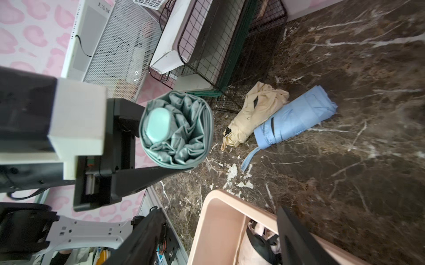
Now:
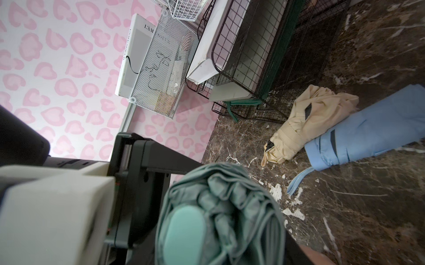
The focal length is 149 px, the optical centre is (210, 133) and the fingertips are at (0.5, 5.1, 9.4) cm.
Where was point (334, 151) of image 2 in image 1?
[273, 133]
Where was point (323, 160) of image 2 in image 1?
[266, 141]
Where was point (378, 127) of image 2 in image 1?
[298, 114]
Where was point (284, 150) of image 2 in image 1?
[239, 134]
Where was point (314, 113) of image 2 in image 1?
[259, 104]
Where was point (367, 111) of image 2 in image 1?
[293, 103]
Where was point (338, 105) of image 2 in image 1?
[275, 98]
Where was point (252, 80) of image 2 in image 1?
[213, 74]
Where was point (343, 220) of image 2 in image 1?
[278, 183]
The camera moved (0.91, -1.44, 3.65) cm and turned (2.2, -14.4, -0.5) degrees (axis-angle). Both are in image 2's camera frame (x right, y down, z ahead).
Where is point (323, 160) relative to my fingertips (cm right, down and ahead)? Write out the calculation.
Match in image 1: (266, 141)
Lens distortion: small
Corrected for the turn = (266, 141) rotated by (-2.2, 14.4, 0.5) degrees = (314, 149)
Disparity in y = 149 - 160 = -11 px
Pixels from centre = 149 - 133 = 16 px
Depth = (focal length · move down - pixels from centre · move ahead) / disparity = (149 · (-1.44) - 16 · 3.65) / (-11) = (-214.56 - 58.4) / (-11) = -272.96 / (-11) = 24.8 cm
Right of the camera ≈ 18.8 cm
Down from the camera ≈ 4.3 cm
Offset = (right, down, depth) - fingertips = (18.8, 4.3, 24.8) - (0.5, 5.1, 9.4) = (18.3, -0.8, 15.4) cm
Between the fingers? no
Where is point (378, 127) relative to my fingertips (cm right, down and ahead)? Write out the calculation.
Match in image 1: (298, 114)
Lens distortion: small
Corrected for the turn = (298, 114) rotated by (-2.2, 14.4, 0.5) degrees = (358, 117)
Disparity in x = 358 - 378 = -20 px
Pixels from centre = 358 - 210 = 148 px
Depth = (focal length · move right - pixels from centre · move ahead) / disparity = (149 · 0.91 - 148 · 3.65) / (-20) = (135.59 - 540.2) / (-20) = -404.61 / (-20) = 20.2 cm
Right of the camera ≈ 22.9 cm
Down from the camera ≈ -0.7 cm
Offset = (right, down, depth) - fingertips = (22.9, -0.7, 20.2) - (0.5, 5.1, 9.4) = (22.4, -5.8, 10.8) cm
Between the fingers? no
